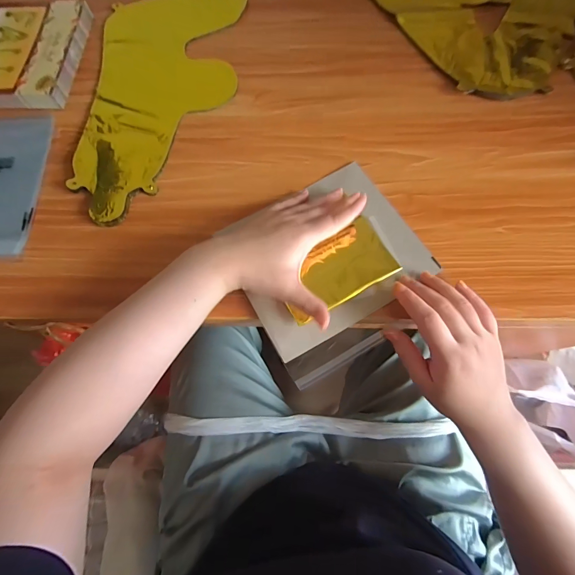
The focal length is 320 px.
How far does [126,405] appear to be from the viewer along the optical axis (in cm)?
29.7

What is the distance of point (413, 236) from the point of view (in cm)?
35.0

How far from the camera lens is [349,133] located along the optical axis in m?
0.403

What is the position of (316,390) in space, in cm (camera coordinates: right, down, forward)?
(8.4, 29.9, 95.9)

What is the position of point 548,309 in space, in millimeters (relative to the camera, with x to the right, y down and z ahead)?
(269, 22, 338)

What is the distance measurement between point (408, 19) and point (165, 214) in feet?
1.500

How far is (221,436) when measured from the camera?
0.472m

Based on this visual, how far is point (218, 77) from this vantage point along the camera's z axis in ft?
1.415

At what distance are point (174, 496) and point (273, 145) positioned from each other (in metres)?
0.493

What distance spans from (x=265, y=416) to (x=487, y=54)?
61.0 cm

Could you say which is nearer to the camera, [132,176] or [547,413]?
[132,176]

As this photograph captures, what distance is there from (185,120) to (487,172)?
379mm

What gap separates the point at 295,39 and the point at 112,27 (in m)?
0.271

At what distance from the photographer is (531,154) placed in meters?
0.384

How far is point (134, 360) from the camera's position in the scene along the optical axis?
0.285 metres

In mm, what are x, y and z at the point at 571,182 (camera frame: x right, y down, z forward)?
(325, -121, 369)

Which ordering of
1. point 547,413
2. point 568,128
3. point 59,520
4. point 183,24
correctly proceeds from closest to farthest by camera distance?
point 59,520
point 568,128
point 183,24
point 547,413

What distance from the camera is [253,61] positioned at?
1.431 feet

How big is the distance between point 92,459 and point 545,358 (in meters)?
1.078

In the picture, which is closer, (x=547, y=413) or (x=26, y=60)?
(x=26, y=60)

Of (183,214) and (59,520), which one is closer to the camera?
(59,520)

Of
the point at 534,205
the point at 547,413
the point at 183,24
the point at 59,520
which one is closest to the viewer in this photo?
the point at 59,520

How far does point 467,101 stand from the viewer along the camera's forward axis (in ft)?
1.325
